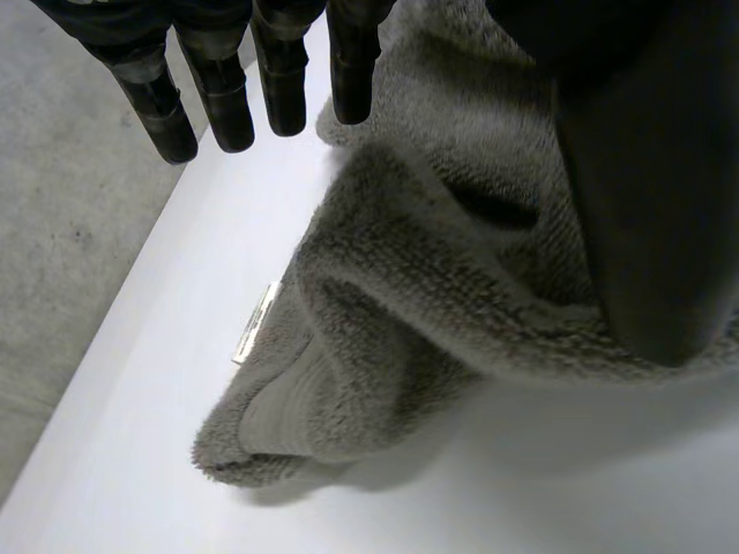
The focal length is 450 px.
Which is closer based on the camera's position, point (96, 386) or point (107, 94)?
point (96, 386)

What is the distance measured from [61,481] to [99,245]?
324 millimetres

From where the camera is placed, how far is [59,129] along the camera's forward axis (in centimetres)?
60.9

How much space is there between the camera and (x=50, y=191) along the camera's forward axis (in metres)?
0.582

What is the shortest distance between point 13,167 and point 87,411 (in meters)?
0.331

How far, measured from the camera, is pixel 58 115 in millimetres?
613

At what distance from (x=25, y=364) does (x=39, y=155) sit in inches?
10.61

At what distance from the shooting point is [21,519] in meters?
0.416

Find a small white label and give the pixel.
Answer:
(255, 324)

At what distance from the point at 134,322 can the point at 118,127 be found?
1.139ft

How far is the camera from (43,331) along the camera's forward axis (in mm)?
538

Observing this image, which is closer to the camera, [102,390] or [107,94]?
[102,390]

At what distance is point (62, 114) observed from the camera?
61.8 cm

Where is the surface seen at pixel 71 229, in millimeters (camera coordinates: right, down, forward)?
(-393, -68, 590)

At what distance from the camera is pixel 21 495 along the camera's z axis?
17.62 inches

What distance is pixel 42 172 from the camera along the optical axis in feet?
1.904

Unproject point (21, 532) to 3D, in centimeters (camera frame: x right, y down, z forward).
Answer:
(-31.0, 22.4, 40.0)
